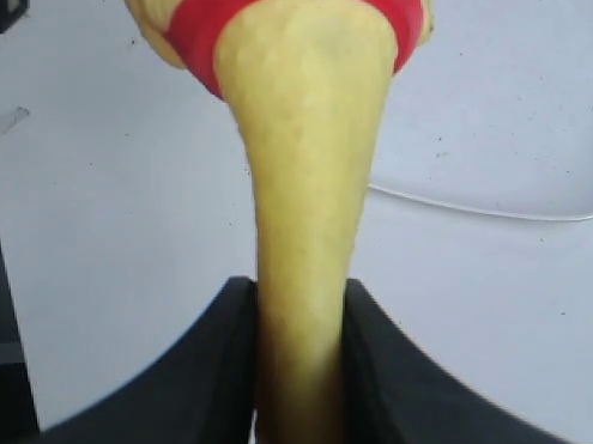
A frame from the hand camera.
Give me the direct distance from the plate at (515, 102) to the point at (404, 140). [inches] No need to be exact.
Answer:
3
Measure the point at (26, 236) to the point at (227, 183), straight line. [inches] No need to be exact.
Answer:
6
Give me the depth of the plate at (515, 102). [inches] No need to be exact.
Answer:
16
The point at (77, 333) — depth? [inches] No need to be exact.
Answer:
15
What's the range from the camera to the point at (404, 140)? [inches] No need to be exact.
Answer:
16
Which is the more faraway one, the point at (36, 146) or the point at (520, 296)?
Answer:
point at (36, 146)
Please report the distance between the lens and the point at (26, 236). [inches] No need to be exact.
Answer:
16
